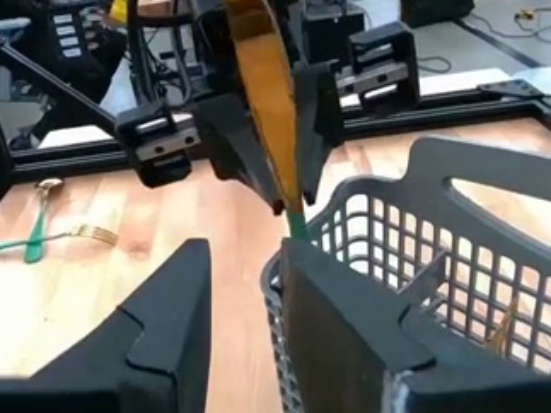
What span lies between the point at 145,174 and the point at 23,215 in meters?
0.428

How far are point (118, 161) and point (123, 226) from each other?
0.570ft

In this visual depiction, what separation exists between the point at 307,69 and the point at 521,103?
541 mm

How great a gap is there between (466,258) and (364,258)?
63 mm

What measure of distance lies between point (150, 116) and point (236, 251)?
10.51 inches

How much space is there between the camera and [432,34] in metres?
3.942

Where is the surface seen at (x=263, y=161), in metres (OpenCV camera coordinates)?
(-0.008, -0.025, 0.308)

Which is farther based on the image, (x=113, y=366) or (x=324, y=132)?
(x=324, y=132)

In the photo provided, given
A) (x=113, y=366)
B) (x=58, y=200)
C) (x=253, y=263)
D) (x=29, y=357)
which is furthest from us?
(x=58, y=200)

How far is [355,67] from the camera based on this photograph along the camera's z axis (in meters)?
0.336

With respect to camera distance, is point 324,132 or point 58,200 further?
point 58,200

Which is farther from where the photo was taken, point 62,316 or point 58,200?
point 58,200

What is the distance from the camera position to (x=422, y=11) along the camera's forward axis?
4.089 metres

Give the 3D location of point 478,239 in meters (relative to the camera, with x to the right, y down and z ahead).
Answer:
(0.101, 0.016, 0.296)

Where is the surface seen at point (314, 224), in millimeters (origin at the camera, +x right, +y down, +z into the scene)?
(22, 10, 332)

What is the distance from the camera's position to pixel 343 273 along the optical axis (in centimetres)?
9.0

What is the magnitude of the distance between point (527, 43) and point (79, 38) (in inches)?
105.20

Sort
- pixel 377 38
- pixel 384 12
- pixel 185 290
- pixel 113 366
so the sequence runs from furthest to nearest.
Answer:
pixel 384 12 > pixel 377 38 > pixel 185 290 > pixel 113 366

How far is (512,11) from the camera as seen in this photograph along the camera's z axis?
4.193 metres

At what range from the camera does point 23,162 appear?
81.2 cm

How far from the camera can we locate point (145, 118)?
332mm

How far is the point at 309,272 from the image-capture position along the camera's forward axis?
0.301 feet

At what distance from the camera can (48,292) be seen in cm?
54.5
